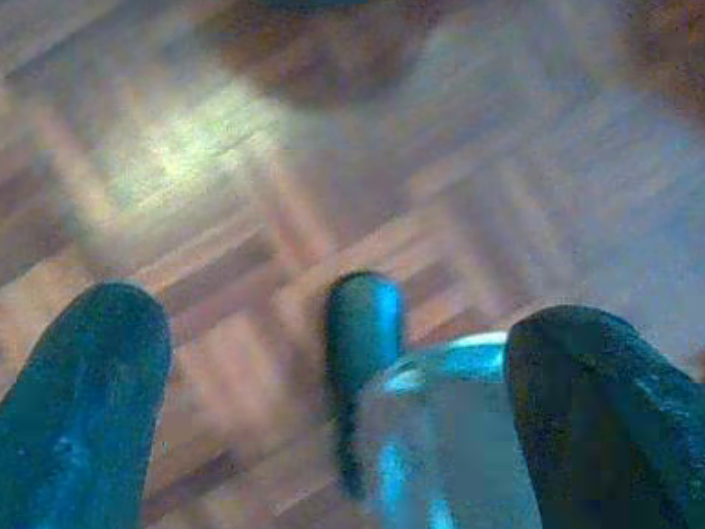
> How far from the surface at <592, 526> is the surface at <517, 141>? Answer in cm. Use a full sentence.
In the real scene, the surface at <517, 141> and the surface at <592, 526> are separated by 60.8cm, point to point.
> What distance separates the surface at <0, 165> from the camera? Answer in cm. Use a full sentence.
The distance from the camera to the surface at <0, 165> is 62.8cm.
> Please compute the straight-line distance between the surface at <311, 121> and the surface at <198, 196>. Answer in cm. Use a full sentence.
Measured in 3D, the distance from the surface at <311, 121> to the surface at <198, 196> is 11.8cm.
